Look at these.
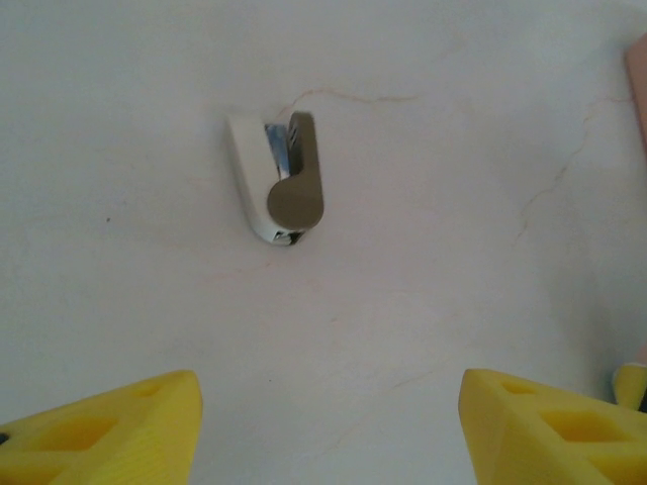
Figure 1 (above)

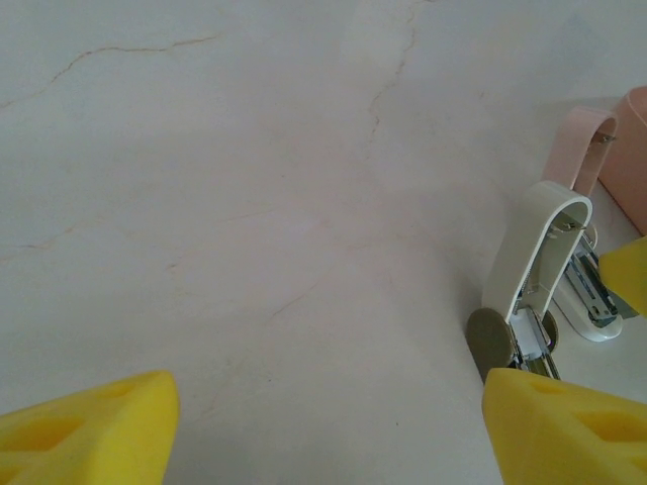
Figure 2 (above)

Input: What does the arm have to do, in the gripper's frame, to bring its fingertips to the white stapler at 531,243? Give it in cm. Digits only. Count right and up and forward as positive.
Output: 7.3, 0.9, 6.1
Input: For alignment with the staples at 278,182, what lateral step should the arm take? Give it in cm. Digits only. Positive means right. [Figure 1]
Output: -2.3
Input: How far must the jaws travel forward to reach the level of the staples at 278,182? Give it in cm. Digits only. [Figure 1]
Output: 10.3
